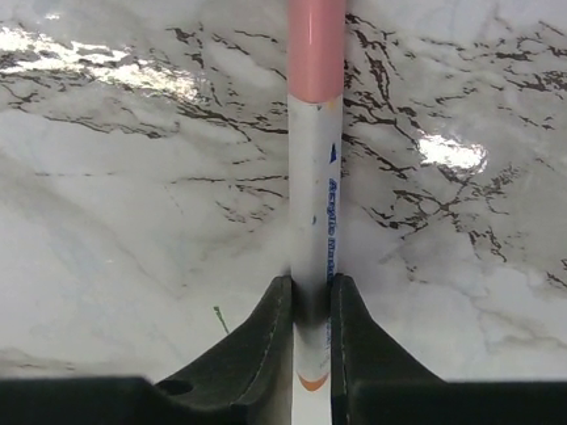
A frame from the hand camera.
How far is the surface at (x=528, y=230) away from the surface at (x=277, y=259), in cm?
7 cm
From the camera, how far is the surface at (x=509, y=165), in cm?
13 cm
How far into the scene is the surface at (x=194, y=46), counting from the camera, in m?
0.12 m
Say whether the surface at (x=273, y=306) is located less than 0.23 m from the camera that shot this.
yes
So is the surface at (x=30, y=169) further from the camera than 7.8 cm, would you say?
yes
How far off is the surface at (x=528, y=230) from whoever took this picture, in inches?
5 in
